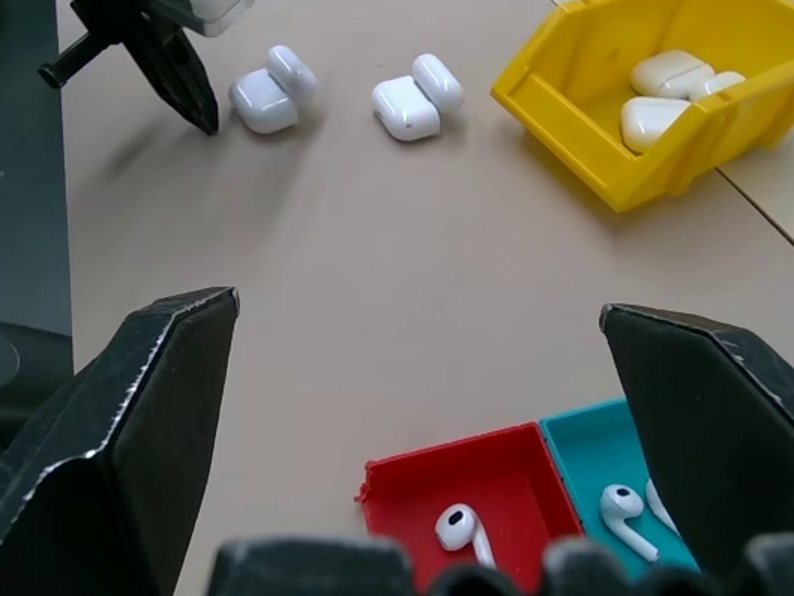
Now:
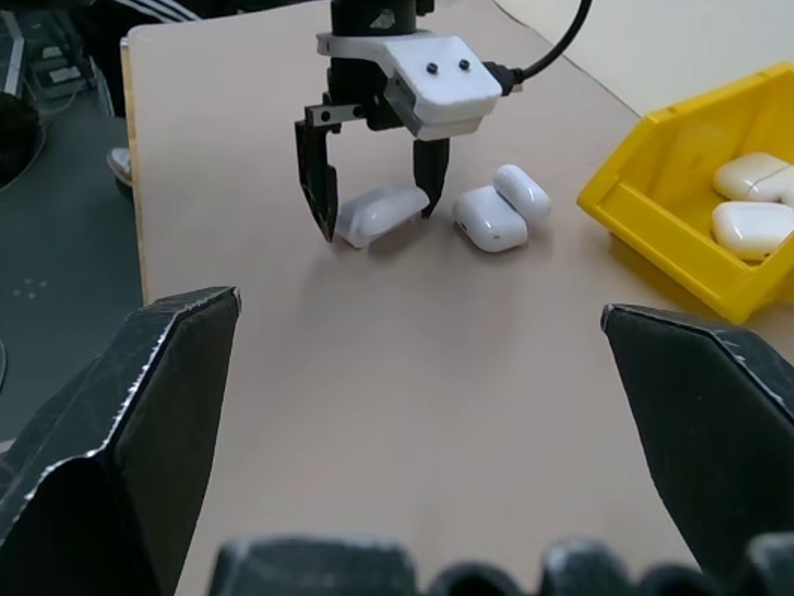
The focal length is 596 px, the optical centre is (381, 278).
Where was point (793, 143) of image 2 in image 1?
[712, 41]
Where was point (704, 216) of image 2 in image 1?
[614, 111]
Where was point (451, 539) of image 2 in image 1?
[329, 391]
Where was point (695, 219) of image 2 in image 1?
[601, 113]
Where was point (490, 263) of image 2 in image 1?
[403, 152]
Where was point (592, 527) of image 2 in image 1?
[455, 384]
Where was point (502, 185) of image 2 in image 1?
[419, 75]
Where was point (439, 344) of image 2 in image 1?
[343, 224]
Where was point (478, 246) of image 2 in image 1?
[391, 134]
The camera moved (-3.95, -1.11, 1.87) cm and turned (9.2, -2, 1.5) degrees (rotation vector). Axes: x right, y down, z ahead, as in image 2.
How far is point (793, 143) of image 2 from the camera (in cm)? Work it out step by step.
Match in image 1: (712, 41)
Lens distortion: small
With the camera's turn undone = (712, 41) rotated by (-9.2, 2, -1.5) degrees = (717, 134)
Parallax in x = 717 - 793 = -76 px
Pixels from centre = 717 - 381 = 336 px
Depth = (focal length * move right - pixels from centre * move ahead) / parallax = (596 * (-3.95) - 336 * 1.87) / (-76) = (-2354.2 - 628.32) / (-76) = -2982.52 / (-76) = 39.2 cm
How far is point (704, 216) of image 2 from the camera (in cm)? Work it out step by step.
Match in image 1: (614, 111)
Lens distortion: small
With the camera's turn undone = (614, 111) rotated by (-9.2, 2, -1.5) degrees = (627, 203)
Parallax in x = 627 - 704 = -77 px
Pixels from centre = 627 - 381 = 246 px
Depth = (focal length * move right - pixels from centre * move ahead) / parallax = (596 * (-3.95) - 246 * 1.87) / (-77) = (-2354.2 - 460.02) / (-77) = -2814.22 / (-77) = 36.5 cm
